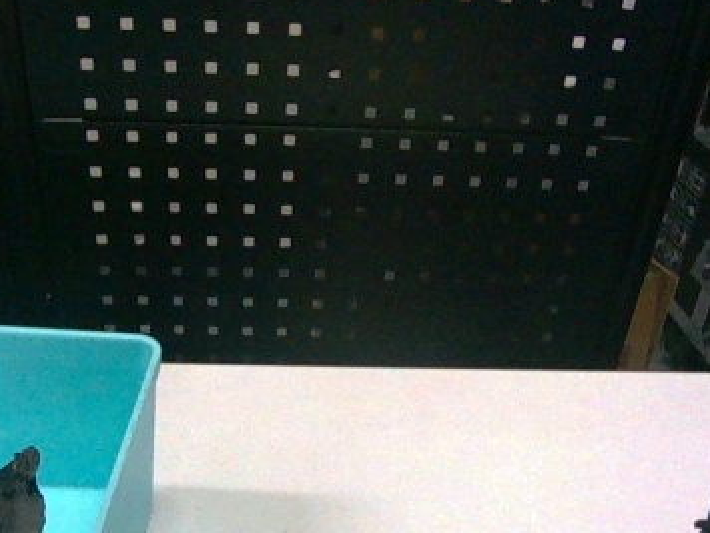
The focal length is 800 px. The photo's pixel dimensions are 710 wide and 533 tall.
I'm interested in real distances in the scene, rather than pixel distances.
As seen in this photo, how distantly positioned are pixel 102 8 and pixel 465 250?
0.420 meters

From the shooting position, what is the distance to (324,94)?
74.6 centimetres

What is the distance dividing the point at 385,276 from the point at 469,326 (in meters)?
0.114

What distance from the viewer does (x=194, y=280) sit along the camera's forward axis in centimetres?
82.4

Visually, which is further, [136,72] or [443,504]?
[136,72]

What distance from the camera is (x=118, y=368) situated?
39.1cm

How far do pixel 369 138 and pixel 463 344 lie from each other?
0.262 m

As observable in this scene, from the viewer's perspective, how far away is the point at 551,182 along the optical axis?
2.669ft

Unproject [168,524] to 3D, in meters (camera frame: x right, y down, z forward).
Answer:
(-0.100, 0.139, 0.415)

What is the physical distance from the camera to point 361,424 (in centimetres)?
50.1

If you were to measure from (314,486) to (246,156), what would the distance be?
40.0 cm

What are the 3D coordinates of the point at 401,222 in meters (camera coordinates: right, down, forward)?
(0.046, -0.044, 0.816)

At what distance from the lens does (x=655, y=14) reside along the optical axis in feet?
2.445

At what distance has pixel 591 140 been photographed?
79.7 cm

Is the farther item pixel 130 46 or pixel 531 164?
pixel 531 164

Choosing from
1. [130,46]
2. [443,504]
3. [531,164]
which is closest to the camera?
[443,504]

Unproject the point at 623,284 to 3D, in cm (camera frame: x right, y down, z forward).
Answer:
(28.5, 2.0, 87.0)

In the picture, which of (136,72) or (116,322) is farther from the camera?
(116,322)

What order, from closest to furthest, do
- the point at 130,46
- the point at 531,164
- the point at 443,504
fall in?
the point at 443,504 → the point at 130,46 → the point at 531,164

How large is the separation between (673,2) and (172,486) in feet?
1.995

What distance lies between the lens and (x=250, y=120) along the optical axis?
0.750m

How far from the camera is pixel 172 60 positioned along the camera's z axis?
2.347 ft

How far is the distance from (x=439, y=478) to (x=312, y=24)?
0.428 metres
